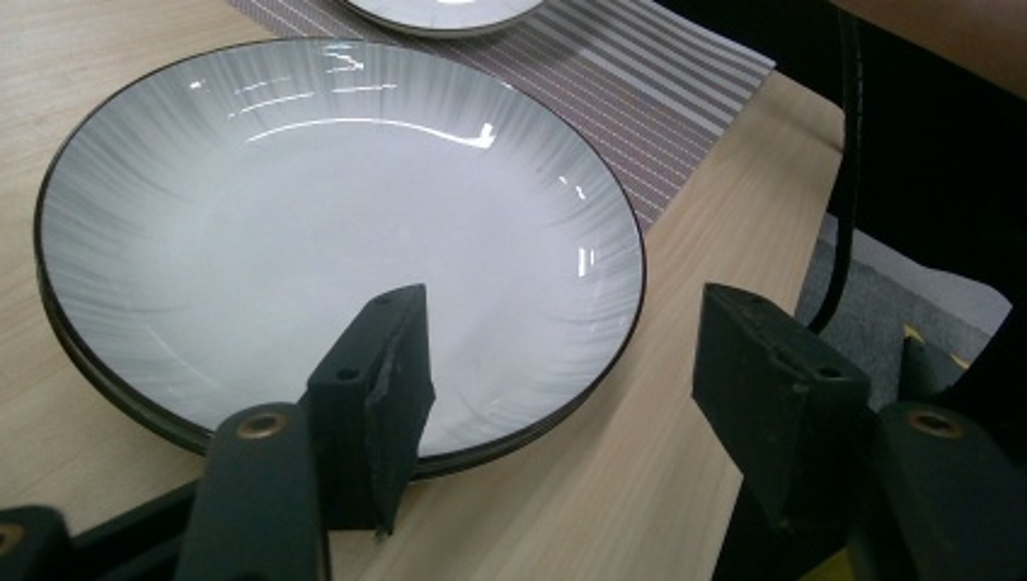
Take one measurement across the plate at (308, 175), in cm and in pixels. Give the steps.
True size ≈ 16.9 cm
Edge pixels: (38, 220), (643, 285)
Size in pixels = √((643 − 38)² + (285 − 220)²) = 608 px
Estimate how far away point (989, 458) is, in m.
0.058
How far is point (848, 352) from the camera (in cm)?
124.4
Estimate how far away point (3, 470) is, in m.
0.131
